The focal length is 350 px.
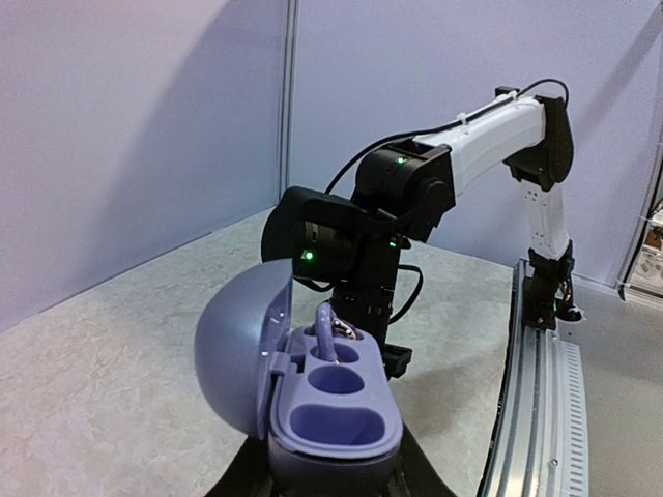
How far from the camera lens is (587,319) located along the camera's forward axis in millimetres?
580

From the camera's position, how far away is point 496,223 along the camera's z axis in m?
0.821

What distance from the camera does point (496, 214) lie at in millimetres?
815

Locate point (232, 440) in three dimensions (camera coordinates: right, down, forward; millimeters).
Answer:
(-106, 217, 339)

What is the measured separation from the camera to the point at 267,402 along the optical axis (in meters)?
0.071

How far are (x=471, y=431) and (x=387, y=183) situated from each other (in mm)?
313

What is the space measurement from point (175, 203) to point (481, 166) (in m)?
0.659

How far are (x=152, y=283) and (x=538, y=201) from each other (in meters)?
0.678

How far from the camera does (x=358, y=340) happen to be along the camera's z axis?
0.098 metres

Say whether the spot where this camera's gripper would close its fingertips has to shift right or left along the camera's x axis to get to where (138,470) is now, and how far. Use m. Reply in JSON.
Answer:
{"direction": "left", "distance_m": 0.199}

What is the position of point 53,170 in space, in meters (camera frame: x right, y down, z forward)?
(-0.475, -0.128, 0.473)

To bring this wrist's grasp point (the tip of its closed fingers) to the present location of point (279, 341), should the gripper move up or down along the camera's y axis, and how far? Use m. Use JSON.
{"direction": "up", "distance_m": 0.028}

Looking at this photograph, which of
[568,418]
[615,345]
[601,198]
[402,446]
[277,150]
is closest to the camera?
[402,446]

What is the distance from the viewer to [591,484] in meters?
0.264

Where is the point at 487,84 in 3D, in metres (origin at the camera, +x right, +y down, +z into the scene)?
(0.378, -0.381, 0.724)

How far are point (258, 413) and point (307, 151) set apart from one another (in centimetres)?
101.6

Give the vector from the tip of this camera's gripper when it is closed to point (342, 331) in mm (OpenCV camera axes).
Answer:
(4, -28, 6)

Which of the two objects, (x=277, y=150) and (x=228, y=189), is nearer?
(x=228, y=189)

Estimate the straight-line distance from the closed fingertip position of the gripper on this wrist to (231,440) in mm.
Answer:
314

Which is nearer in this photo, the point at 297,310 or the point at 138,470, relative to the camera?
the point at 138,470

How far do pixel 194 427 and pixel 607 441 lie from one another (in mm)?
529

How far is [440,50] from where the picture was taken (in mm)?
748

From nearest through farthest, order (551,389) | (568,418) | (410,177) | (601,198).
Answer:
(410,177), (568,418), (551,389), (601,198)

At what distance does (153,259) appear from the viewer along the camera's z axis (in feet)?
2.293

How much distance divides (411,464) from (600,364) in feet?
2.012

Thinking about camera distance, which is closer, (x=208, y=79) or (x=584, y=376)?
(x=584, y=376)

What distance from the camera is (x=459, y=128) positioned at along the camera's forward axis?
0.323 meters
